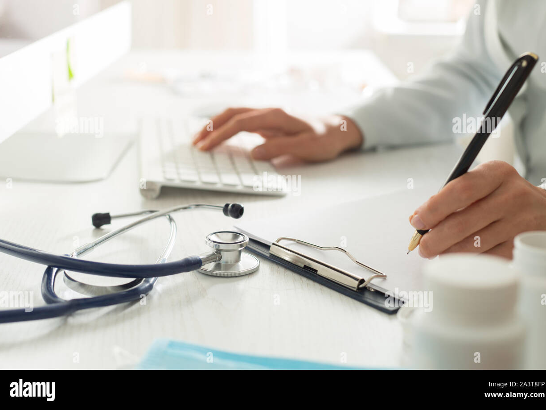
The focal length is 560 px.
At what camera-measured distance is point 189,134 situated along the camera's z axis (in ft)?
2.90

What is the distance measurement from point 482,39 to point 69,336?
0.78 m

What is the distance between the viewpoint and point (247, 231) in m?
0.55

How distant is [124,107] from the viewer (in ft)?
3.67

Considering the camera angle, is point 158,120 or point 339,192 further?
point 158,120

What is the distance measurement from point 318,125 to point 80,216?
0.38m

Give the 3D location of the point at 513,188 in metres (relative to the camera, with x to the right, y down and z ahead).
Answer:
(0.21, -0.01, 0.48)

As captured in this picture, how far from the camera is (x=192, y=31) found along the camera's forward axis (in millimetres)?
2745

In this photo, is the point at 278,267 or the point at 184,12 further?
the point at 184,12

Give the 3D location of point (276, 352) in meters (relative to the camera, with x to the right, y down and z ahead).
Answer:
(0.00, 0.10, 0.37)

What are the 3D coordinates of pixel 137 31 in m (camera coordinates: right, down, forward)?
(-0.67, -0.86, 2.78)

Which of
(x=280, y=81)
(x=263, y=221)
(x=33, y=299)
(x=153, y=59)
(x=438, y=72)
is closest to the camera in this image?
(x=33, y=299)

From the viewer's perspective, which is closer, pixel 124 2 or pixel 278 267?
pixel 278 267

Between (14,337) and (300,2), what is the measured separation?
2.80 meters

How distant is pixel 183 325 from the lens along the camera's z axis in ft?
1.30

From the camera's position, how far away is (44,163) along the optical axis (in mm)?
778

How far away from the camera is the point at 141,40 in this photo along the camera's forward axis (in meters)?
2.80

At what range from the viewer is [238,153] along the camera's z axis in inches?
32.5

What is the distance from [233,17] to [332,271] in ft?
8.19

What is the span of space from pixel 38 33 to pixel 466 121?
0.67m

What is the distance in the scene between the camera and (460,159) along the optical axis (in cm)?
49

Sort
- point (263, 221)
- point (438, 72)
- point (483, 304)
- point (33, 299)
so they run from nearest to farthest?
point (483, 304) → point (33, 299) → point (263, 221) → point (438, 72)

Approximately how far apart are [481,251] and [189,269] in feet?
0.80
